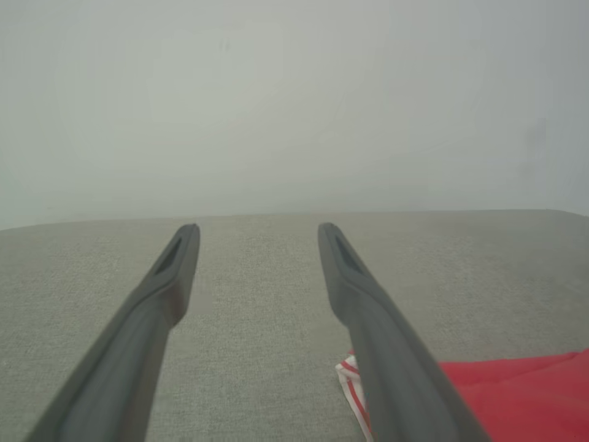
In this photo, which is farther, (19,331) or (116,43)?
(116,43)

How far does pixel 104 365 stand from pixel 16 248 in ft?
1.444

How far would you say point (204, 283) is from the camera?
315 mm

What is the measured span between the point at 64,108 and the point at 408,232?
2.110ft

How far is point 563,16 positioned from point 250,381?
35.60 inches

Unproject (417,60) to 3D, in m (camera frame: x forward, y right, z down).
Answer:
(0.606, 0.246, -0.322)

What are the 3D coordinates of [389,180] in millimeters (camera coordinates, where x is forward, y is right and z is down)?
(718, 220, -96)

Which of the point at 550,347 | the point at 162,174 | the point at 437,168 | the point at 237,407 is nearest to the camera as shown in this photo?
the point at 237,407

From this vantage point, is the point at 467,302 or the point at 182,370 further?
the point at 467,302

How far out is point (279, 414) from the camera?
0.210 metres

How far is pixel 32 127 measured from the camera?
520mm

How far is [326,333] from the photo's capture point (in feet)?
0.895

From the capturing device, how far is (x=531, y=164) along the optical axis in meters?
0.782

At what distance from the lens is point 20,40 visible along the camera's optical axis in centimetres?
45.1

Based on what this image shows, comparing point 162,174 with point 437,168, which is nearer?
point 162,174

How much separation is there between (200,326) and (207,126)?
1.422 ft

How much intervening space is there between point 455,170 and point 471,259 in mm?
420

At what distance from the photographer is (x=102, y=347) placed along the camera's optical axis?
5.9 centimetres

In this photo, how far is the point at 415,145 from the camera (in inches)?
27.25

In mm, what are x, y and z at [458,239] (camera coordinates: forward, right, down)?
(443, 232, 25)

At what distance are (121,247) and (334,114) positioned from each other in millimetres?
471

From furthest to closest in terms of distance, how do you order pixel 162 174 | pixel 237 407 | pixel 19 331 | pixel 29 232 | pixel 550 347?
pixel 162 174 > pixel 29 232 > pixel 550 347 > pixel 19 331 > pixel 237 407

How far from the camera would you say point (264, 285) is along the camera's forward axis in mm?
319
